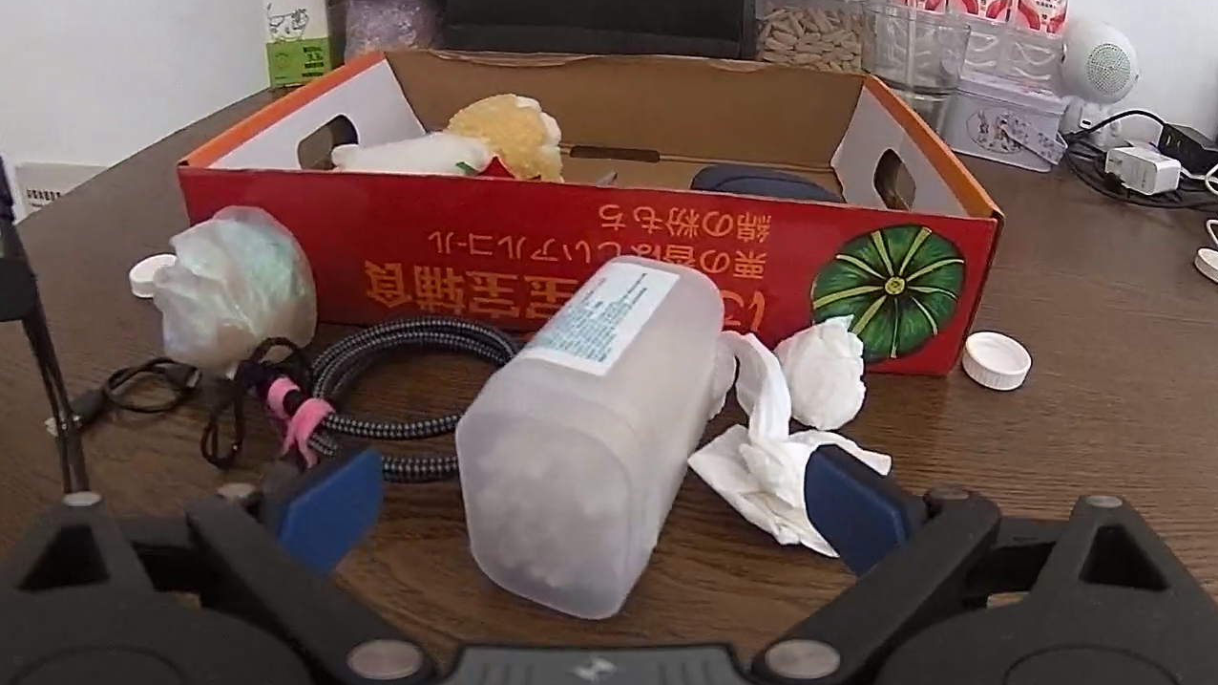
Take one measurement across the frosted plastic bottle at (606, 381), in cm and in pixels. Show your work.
True span ≈ 10.0 cm
Edge pixels: (508, 590), (663, 262)
Span in the image = sqrt((663 - 508)^2 + (590 - 262)^2) = 363 px
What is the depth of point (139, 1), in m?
0.776
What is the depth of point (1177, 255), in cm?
37.7
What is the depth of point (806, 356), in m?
0.240
